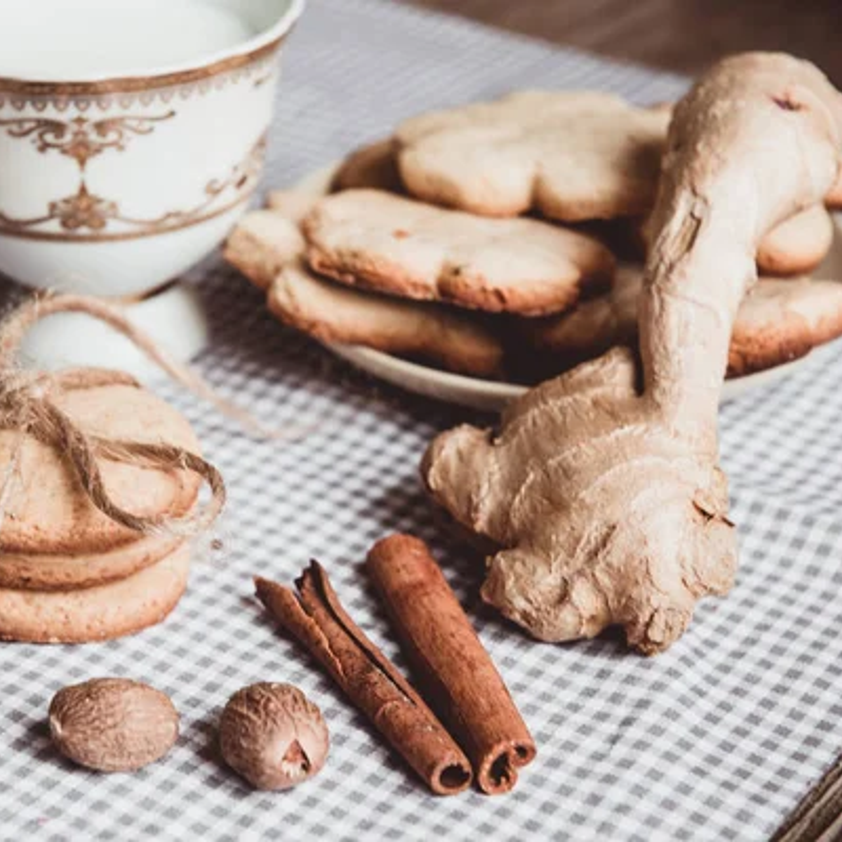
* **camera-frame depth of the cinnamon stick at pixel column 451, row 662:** 475mm.
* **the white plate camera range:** 535mm.
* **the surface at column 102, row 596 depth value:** 488mm.
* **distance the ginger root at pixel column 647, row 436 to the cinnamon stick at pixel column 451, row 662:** 64mm.
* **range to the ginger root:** 493mm.
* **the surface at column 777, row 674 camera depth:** 485mm.
